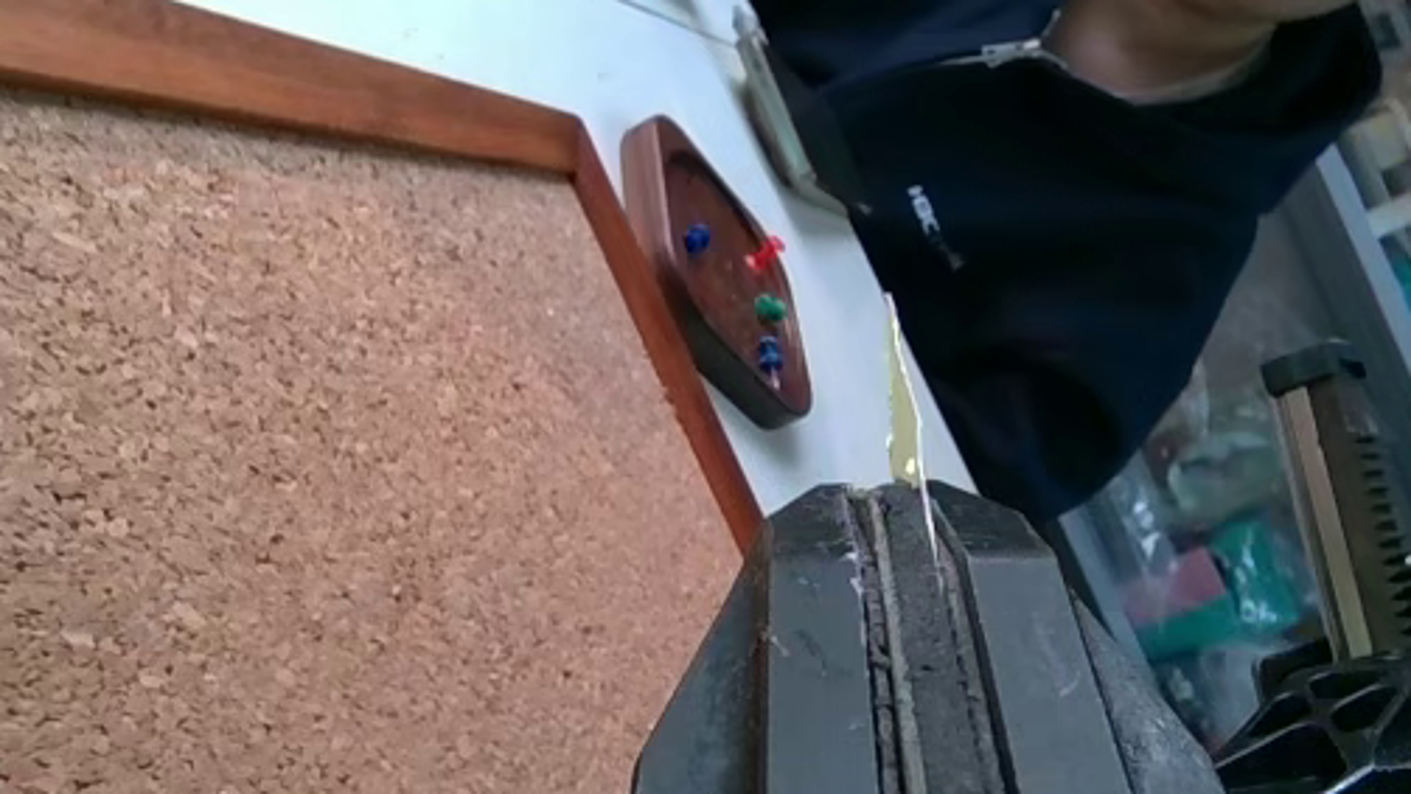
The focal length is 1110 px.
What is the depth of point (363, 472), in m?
0.17
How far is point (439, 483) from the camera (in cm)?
18.1
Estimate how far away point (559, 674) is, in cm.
19.0
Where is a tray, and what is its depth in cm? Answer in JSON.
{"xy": [719, 270], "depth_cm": 36.4}
